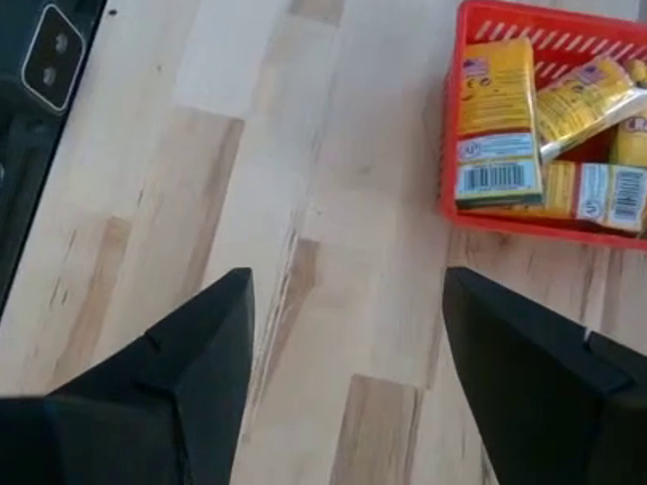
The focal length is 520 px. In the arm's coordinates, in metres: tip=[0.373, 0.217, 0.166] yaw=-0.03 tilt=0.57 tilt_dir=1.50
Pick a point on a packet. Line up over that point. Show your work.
Packet: at (497, 143)
Spot straight below the gripper: (320, 297)
Gap right in the image ≈ 0.078 m
Gap up in the image ≈ 0.069 m
Image right, in the arm's axes = (cos(yaw), sin(yaw)) = (cos(-0.03), sin(-0.03)) = (1.000, -0.030)
Image up, in the arm's axes = (-sin(yaw), cos(yaw)) = (0.030, 1.000)
Move = gap right * image right + gap up * image up = 0.078 * (1.000, -0.030) + 0.069 * (0.030, 1.000) = (0.080, 0.067) m
Goal = tip + move = (0.373, 0.217) + (0.080, 0.067) = (0.453, 0.284) m
Distance to move = sqrt(0.080^2 + 0.067^2) = 0.104 m
Lined up to begin with (within 0.02 m)? 0.104 >= 0.02, so no
